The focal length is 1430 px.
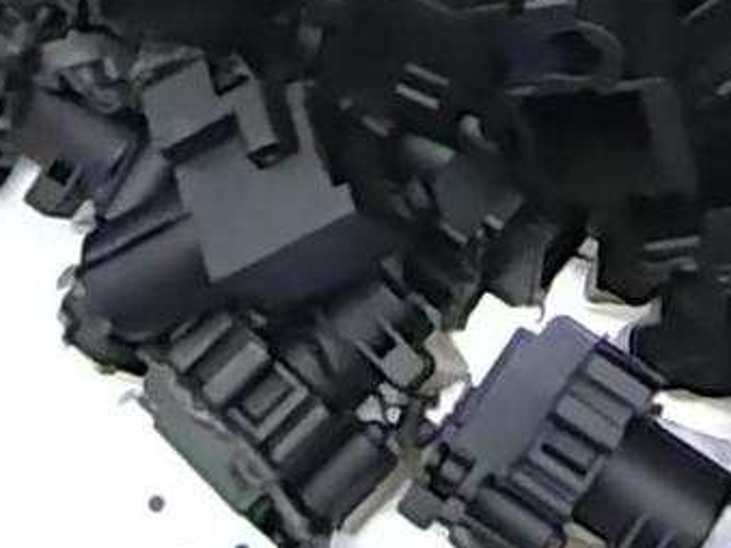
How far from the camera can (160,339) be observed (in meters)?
0.366

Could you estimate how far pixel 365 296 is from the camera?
0.381m

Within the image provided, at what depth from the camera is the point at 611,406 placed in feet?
1.181

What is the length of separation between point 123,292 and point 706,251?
137 millimetres

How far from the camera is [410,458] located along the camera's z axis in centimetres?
39.4

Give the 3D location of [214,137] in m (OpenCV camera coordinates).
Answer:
(-0.033, -0.031, 0.327)

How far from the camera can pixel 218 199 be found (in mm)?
330

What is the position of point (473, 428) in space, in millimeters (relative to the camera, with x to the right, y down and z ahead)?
(29, 40, 377)

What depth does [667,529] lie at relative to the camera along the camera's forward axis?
14.34 inches

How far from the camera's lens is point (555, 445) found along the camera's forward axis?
36.1 cm

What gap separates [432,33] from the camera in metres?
0.355

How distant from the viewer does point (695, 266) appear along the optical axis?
33.6 cm

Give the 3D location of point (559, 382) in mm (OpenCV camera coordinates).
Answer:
(49, 27, 356)
